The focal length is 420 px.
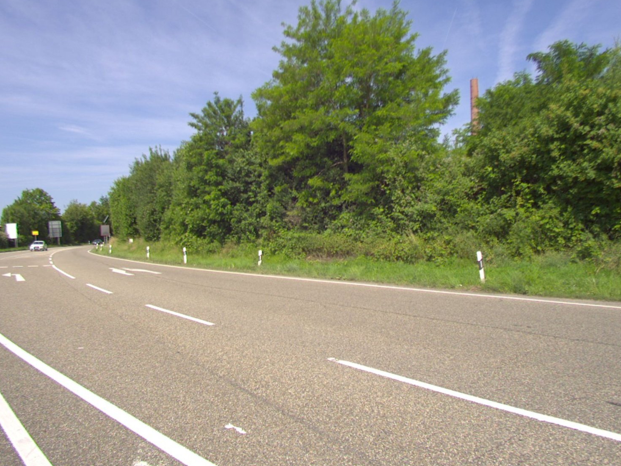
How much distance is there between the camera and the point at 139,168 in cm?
4387

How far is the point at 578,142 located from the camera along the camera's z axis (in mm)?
13109

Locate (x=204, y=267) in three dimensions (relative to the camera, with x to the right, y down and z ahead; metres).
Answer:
(-5.73, 1.81, 22.40)

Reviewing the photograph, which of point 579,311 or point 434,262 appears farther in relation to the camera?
point 434,262

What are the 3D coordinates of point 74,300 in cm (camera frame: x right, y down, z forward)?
(-594, 166, 1035)

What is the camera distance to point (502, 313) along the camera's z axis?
827 centimetres

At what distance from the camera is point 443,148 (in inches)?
838

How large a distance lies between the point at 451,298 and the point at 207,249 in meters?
20.3

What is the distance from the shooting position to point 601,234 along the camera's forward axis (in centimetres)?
1325

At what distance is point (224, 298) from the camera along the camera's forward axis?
35.4ft

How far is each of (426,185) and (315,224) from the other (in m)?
6.48

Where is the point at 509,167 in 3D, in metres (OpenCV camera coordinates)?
(6.75, -2.15, 14.69)

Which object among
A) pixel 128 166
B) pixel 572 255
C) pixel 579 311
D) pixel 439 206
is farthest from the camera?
pixel 128 166

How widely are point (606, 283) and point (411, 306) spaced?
4.75 m

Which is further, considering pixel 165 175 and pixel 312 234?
pixel 165 175

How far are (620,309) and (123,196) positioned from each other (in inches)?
1961

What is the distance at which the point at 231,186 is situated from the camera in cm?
2551

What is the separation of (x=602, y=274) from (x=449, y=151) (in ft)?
25.2

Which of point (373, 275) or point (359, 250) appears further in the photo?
point (359, 250)

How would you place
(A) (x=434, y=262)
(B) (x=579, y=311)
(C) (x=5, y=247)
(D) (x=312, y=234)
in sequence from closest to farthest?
(B) (x=579, y=311), (A) (x=434, y=262), (D) (x=312, y=234), (C) (x=5, y=247)

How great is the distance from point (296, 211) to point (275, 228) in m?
1.89

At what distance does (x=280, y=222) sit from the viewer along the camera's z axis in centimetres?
2277

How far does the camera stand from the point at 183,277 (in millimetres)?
17253
